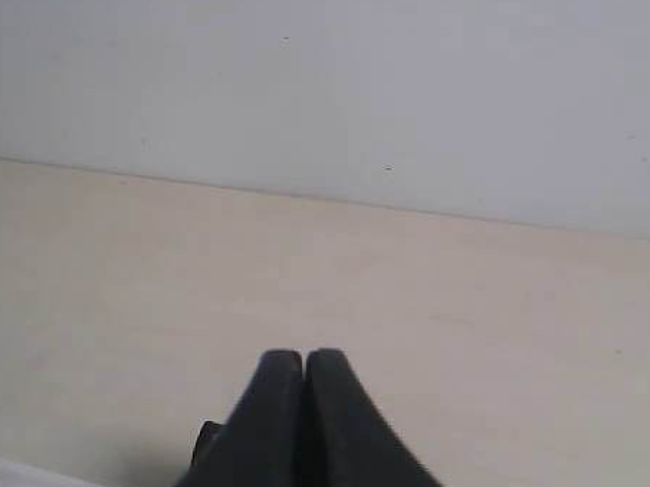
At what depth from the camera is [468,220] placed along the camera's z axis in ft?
2.168

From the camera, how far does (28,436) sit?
48.0 cm

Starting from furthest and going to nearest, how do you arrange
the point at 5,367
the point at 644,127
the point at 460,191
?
the point at 460,191
the point at 644,127
the point at 5,367

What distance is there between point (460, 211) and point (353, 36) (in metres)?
0.196

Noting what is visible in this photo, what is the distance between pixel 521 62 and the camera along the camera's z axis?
0.556 m

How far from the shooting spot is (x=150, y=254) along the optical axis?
2.051 ft

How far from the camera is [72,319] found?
56.5 centimetres

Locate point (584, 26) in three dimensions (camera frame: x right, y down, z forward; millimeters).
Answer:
(191, -161, 526)

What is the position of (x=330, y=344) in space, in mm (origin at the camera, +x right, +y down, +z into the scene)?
(4, 76, 543)

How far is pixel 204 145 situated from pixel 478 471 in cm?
38.9

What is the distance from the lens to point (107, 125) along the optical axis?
2.278 feet

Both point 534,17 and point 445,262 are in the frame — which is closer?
point 534,17

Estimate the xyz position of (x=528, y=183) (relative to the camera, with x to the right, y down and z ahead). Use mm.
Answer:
(178, -53, 626)

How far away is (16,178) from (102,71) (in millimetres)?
162

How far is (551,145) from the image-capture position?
23.53 inches

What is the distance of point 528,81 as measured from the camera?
22.21 inches

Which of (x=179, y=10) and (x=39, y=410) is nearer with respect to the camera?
(x=39, y=410)

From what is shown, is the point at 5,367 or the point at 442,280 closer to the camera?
the point at 5,367

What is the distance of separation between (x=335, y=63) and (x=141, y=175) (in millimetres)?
253

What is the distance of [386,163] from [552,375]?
0.236 m

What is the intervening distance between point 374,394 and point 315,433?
419 millimetres

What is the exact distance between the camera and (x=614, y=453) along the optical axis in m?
0.469

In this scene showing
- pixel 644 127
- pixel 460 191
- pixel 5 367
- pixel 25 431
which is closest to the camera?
pixel 25 431
